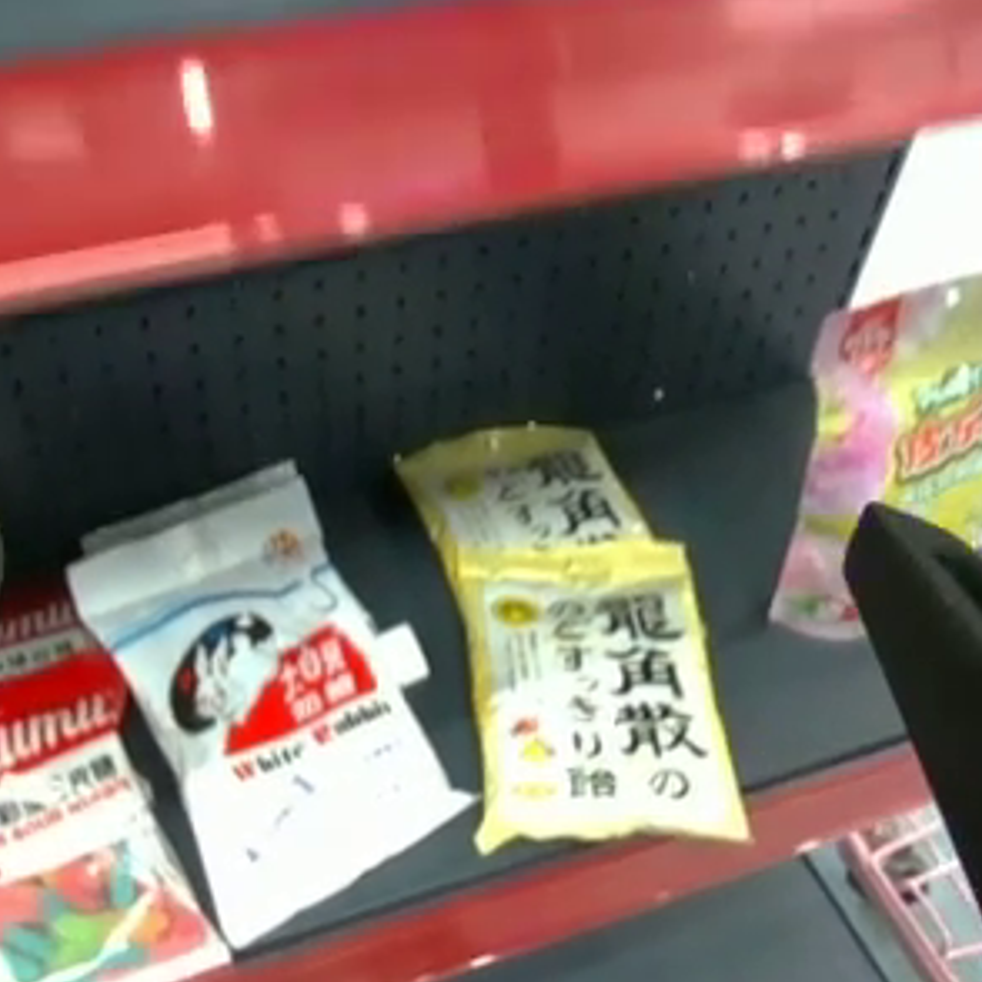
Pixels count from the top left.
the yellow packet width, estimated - 4.7 in
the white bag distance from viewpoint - 21.3 in
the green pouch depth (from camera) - 21.1 in
